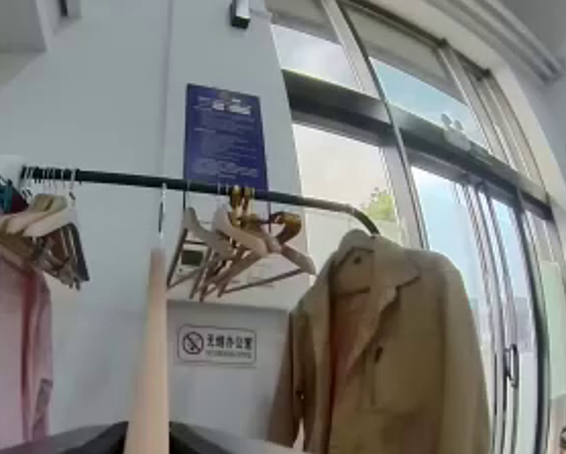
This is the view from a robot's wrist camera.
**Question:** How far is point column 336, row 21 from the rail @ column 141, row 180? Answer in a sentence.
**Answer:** Measured in 3D, the distance from point column 336, row 21 to the rail @ column 141, row 180 is 302.7 centimeters.

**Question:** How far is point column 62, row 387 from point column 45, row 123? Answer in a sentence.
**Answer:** Measured in 3D, the distance from point column 62, row 387 to point column 45, row 123 is 91.7 centimeters.

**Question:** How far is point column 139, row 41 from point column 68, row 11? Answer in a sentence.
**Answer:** Measured in 3D, the distance from point column 139, row 41 to point column 68, row 11 is 40.7 centimeters.

